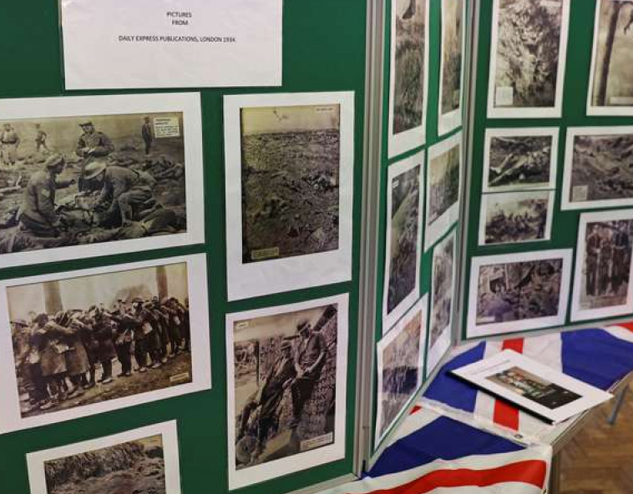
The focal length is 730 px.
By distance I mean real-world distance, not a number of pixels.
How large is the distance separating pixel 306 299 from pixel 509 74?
929 mm

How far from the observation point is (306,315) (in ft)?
4.33

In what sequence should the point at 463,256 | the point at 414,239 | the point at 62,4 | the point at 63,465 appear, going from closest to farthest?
the point at 62,4, the point at 63,465, the point at 414,239, the point at 463,256

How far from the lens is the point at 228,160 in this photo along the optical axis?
3.84ft

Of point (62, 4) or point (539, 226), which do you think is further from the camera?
point (539, 226)

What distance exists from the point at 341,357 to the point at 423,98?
0.55 m

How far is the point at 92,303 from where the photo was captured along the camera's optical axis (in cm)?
114

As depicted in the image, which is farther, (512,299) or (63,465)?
(512,299)

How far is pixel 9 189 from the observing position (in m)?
1.03

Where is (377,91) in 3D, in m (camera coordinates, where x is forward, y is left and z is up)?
(1.27, -0.11, 0.27)

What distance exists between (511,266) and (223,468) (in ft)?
3.46

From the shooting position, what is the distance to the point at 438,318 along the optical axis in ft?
6.07

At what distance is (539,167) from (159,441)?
4.13ft

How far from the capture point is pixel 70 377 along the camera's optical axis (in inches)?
45.4

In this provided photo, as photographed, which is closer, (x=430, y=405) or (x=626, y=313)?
(x=430, y=405)

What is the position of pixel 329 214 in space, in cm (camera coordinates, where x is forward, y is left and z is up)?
(130, -2, 6)

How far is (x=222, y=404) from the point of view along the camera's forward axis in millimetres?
1295

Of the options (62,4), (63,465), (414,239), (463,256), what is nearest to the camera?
(62,4)

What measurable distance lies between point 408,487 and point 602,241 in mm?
1067

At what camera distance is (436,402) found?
5.73 ft

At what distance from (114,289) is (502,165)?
3.82 ft

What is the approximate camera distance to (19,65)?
1.00m

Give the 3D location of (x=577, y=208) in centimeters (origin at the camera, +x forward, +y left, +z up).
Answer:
(205, -75, 11)
